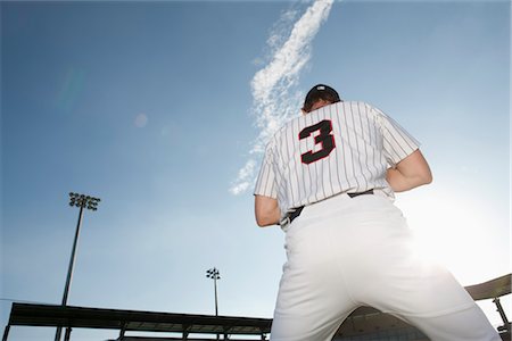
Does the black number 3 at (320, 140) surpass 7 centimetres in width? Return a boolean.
True
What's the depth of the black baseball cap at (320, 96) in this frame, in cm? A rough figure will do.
About 181 centimetres from the camera.
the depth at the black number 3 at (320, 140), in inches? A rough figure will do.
About 62 inches.
